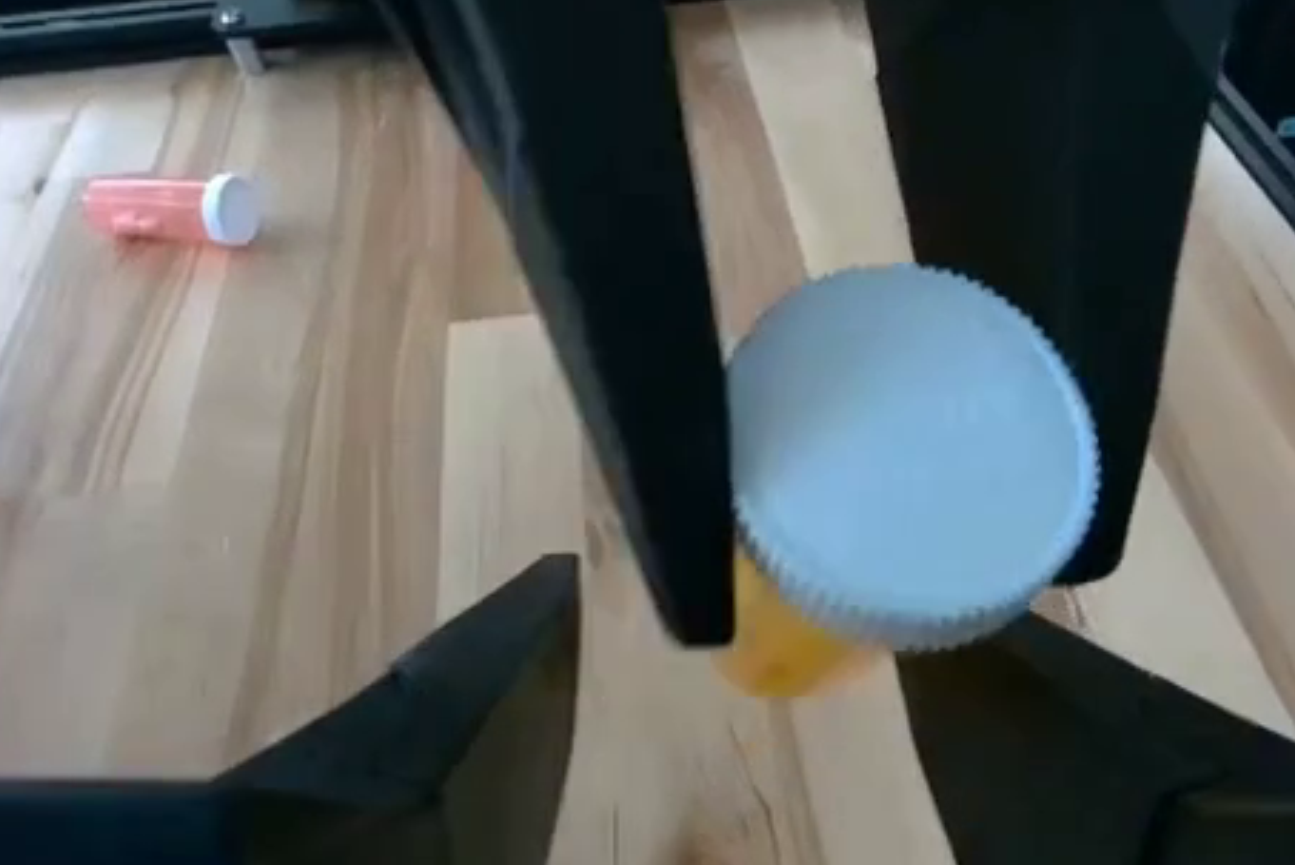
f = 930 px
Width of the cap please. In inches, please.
Around 1.0 inches
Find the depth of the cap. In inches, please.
Around 2.6 inches
